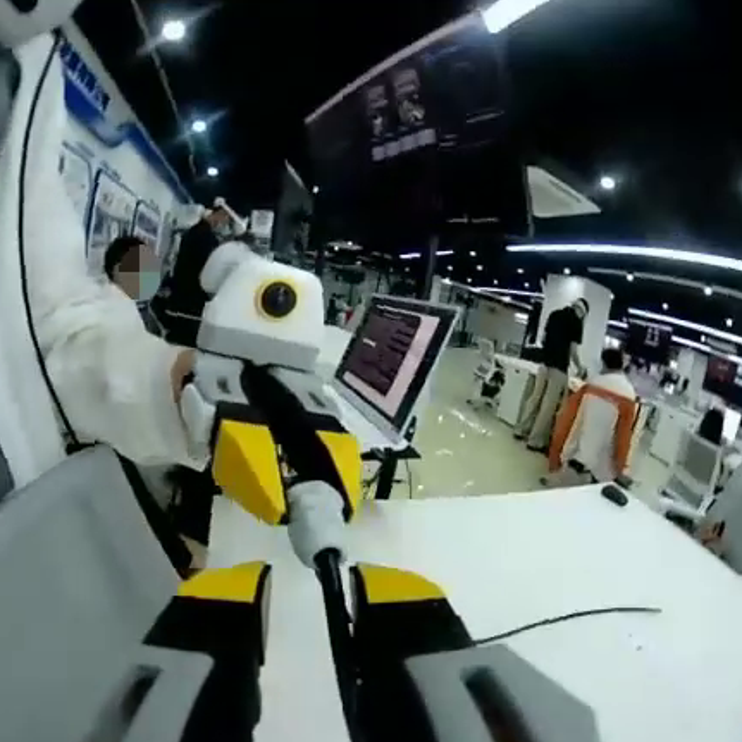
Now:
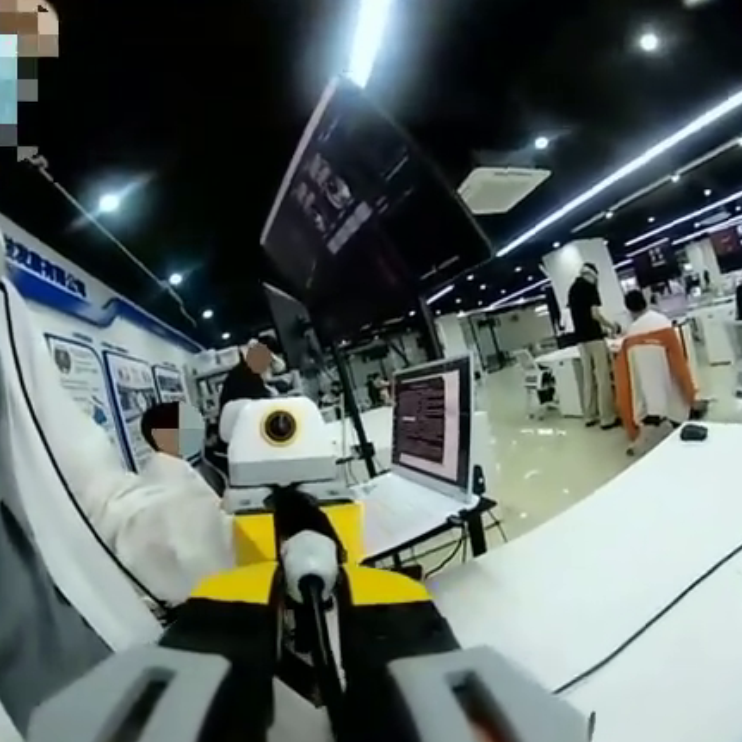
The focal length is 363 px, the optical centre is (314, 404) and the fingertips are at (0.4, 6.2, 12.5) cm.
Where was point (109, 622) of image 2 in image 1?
[15, 436]
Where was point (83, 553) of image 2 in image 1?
[13, 351]
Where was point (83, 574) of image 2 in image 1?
[5, 374]
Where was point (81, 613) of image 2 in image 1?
out of view
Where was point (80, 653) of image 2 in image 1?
out of view
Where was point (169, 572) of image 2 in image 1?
[95, 406]
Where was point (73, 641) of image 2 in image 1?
out of view
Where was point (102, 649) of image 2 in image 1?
out of view
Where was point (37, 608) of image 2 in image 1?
out of view
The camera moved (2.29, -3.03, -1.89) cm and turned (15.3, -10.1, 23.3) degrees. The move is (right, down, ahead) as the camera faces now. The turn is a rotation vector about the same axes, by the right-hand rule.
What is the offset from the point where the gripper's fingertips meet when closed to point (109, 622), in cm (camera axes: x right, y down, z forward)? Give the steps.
In image 1: (15, 436)
Lens distortion: too large to triangulate
Depth by eye ≈ 22.8 cm
Right of the camera ≈ -17.2 cm
Down from the camera ≈ 18.3 cm
From the fingertips = (right, down, depth) - fingertips = (-17.2, 18.3, 22.8) - (0.4, 6.2, 12.5) = (-17.6, 12.1, 10.3) cm
Between the fingers? no
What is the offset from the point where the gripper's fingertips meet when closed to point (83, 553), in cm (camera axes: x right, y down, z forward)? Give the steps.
In image 1: (13, 351)
Lens distortion: too large to triangulate
Depth by eye ≈ 24.7 cm
Right of the camera ≈ -19.8 cm
Down from the camera ≈ 12.9 cm
From the fingertips = (right, down, depth) - fingertips = (-19.8, 12.9, 24.7) - (0.4, 6.2, 12.5) = (-20.2, 6.7, 12.2) cm
Between the fingers? no
